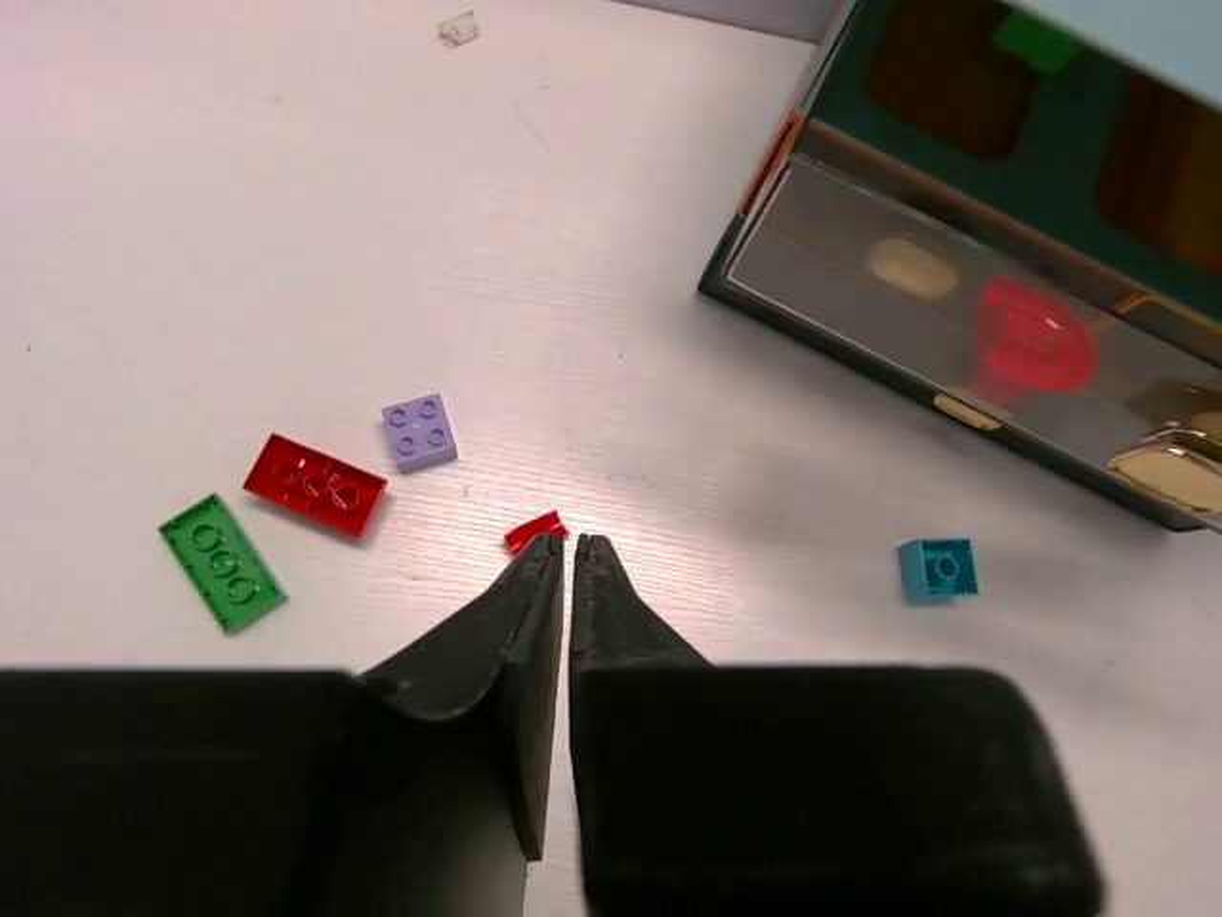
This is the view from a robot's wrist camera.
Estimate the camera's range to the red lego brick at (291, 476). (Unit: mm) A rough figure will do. The camera sees the red lego brick at (291, 476) at a depth of 384 mm.
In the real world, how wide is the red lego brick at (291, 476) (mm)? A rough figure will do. To fit around the red lego brick at (291, 476), the fingers should spread 33 mm.
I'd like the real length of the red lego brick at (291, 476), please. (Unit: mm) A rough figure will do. The overall length of the red lego brick at (291, 476) works out to 67 mm.
